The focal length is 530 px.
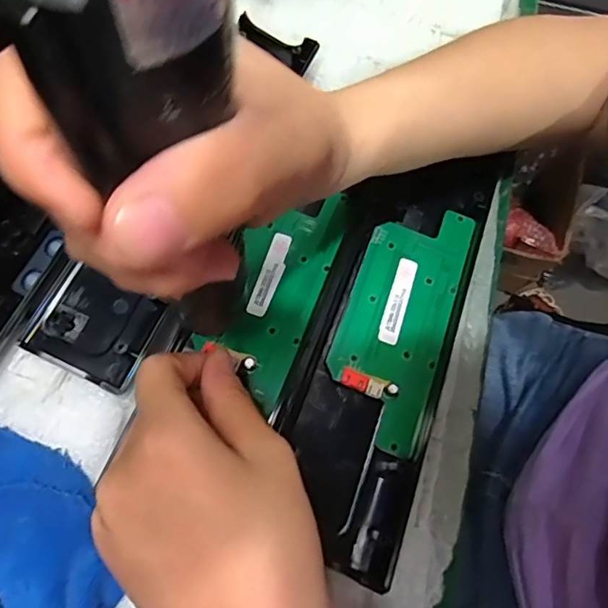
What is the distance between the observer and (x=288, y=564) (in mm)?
184

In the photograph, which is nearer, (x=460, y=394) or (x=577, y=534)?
(x=460, y=394)

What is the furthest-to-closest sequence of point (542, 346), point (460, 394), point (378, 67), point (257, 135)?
point (542, 346)
point (378, 67)
point (460, 394)
point (257, 135)

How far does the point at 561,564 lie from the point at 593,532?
0.093 ft

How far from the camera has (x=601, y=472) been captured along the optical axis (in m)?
0.369

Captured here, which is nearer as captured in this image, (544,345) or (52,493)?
(52,493)

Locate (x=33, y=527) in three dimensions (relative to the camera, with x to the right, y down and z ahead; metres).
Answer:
(-0.121, 0.096, 0.254)

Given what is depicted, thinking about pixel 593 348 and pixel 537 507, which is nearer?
pixel 537 507

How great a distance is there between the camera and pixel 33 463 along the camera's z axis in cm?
26.7

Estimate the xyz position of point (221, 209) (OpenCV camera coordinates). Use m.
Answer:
(-0.017, -0.020, 0.108)

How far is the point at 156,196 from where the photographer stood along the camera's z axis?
0.339 feet

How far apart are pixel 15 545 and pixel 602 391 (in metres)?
0.390

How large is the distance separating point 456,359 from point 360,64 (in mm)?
213

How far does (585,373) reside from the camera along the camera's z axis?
1.496 ft

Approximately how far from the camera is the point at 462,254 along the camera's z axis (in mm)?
302

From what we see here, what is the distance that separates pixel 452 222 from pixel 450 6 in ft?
0.603

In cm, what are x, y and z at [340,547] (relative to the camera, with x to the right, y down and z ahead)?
(1.6, 10.7, 26.2)

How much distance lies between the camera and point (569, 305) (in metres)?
1.184

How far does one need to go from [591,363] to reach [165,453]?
15.76 inches

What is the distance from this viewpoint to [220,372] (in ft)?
0.788

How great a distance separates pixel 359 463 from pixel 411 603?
61 mm

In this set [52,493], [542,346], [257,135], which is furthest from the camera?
[542,346]

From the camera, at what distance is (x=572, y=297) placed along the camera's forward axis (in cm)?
117.4
